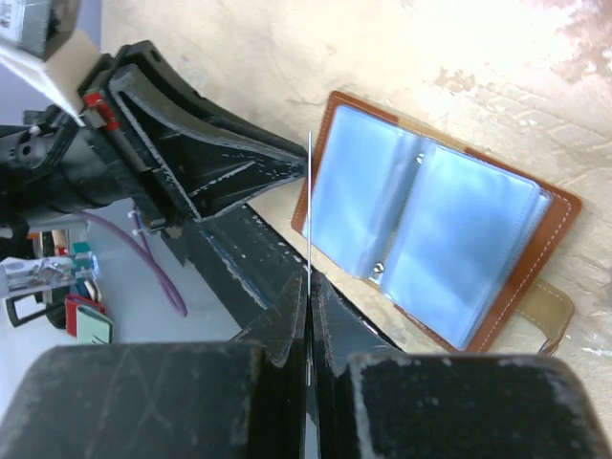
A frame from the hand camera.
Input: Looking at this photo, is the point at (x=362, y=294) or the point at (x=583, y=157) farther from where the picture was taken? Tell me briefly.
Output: I think the point at (x=362, y=294).
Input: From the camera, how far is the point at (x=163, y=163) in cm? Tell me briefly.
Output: Roughly 21.5 centimeters.
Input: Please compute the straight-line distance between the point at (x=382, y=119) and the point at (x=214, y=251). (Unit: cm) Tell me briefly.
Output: Just about 22.7 centimeters.
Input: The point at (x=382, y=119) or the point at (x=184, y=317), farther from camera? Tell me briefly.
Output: It's the point at (x=184, y=317).
